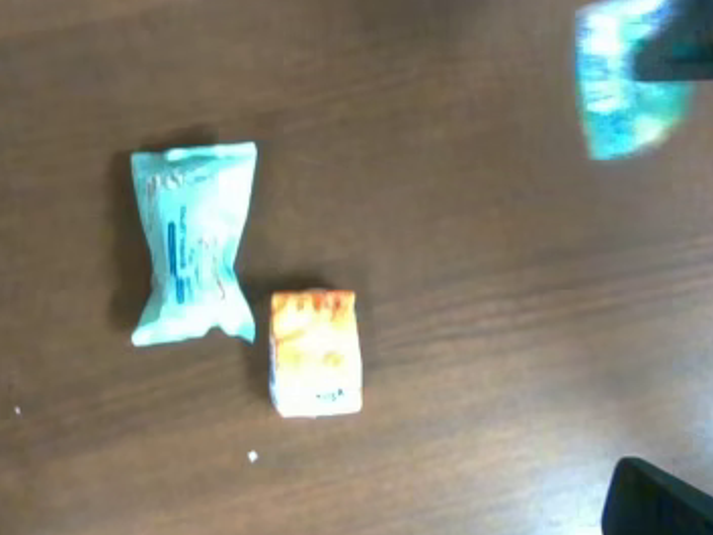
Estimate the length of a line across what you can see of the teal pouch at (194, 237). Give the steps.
True size ≈ 11.6 cm
Endpoints: (194, 148), (194, 337)
Size in the image = 337 - 148 = 189 px
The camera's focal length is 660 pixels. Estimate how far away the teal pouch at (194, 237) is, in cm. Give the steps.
Distance = focal length * true size / size in the image = 660 * 11.6 / 189 = 40.5 cm
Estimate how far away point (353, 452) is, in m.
0.427
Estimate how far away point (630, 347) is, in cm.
44.5
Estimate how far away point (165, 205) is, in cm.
39.2
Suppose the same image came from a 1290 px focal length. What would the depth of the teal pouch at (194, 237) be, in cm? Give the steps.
Distance = focal length * true size / size in the image = 1290 * 11.6 / 189 = 79.2 cm
